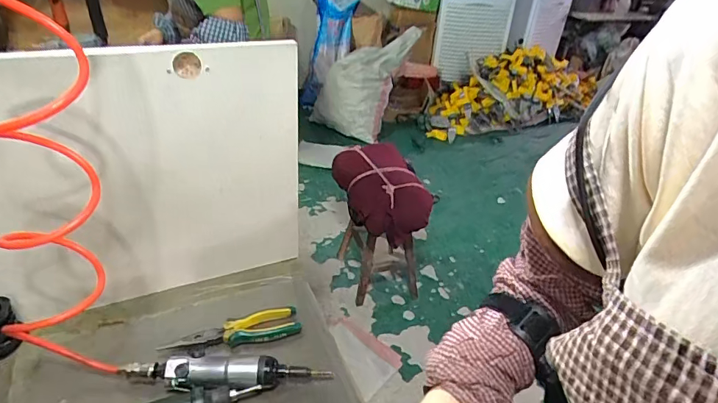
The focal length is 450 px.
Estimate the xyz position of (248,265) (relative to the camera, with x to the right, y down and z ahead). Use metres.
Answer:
(-0.192, 0.112, 0.772)

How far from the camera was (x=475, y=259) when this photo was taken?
6.195 feet

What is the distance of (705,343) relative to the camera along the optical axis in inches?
8.43

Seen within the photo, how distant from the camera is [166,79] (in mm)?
585

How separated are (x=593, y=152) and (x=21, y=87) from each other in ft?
1.933

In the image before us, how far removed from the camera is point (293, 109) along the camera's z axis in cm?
78.3

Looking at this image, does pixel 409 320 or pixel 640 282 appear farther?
pixel 409 320

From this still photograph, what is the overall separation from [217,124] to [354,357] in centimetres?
105.7

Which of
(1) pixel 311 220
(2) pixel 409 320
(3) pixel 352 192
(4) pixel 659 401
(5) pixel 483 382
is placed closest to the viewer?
(4) pixel 659 401

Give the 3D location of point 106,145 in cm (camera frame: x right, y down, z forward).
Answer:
(-33.1, -7.3, 58.3)

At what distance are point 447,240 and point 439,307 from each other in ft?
1.267

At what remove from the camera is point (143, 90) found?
586 mm

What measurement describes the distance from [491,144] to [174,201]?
240.4 cm

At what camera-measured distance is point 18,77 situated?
0.503m

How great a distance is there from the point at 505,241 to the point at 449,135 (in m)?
0.983

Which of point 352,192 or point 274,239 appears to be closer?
point 274,239

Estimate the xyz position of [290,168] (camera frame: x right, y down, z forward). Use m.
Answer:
(-0.116, -0.055, 0.754)

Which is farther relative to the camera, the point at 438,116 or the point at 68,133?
the point at 438,116

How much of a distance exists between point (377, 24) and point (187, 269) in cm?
231.4

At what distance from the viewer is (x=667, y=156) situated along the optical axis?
23.8 centimetres

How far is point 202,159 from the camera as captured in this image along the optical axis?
665 mm

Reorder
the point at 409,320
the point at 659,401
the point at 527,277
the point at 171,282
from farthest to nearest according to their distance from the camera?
the point at 409,320
the point at 171,282
the point at 527,277
the point at 659,401

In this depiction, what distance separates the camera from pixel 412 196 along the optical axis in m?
1.469
